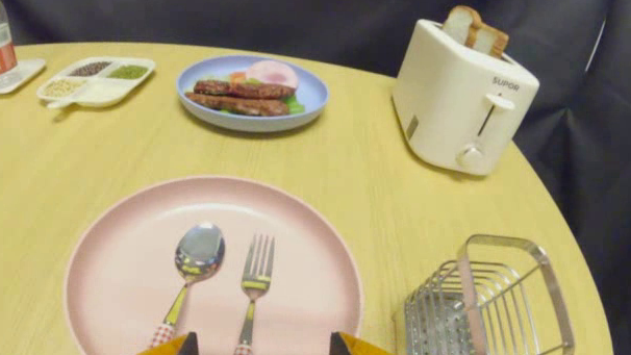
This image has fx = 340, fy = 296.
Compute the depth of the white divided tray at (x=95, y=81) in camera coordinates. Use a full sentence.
From where the picture was taken, the white divided tray at (x=95, y=81) is about 38.1 centimetres away.
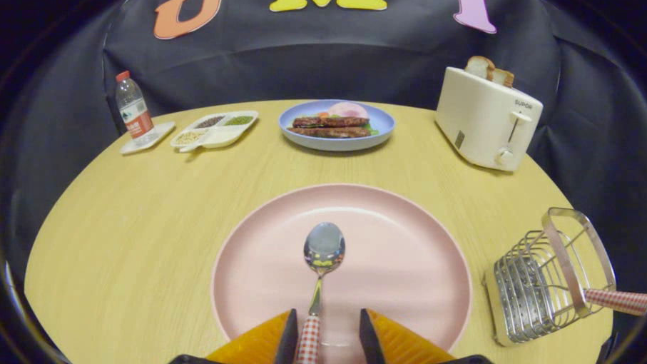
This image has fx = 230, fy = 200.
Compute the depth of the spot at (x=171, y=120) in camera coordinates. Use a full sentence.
From where the picture was taken, the spot at (x=171, y=120) is about 54.4 centimetres away.
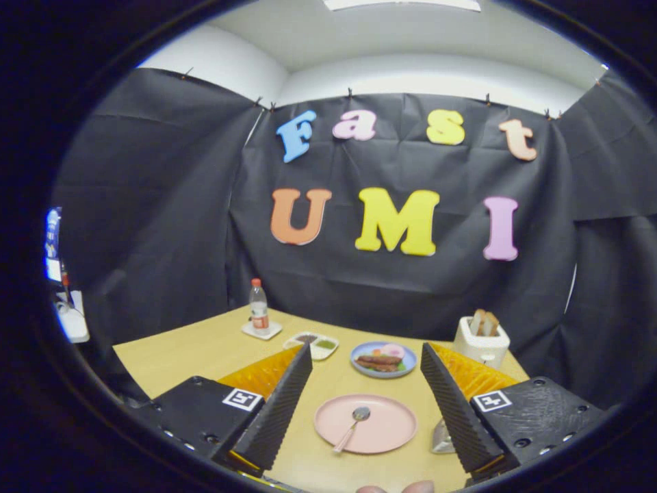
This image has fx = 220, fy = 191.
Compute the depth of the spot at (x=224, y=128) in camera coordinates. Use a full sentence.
From where the picture was taken, the spot at (x=224, y=128) is about 104.0 centimetres away.
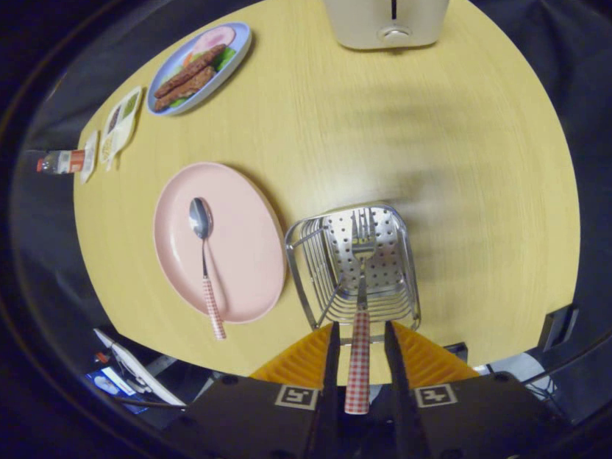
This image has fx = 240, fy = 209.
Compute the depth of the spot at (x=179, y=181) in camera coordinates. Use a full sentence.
From where the picture was taken, the spot at (x=179, y=181) is about 26.2 centimetres away.
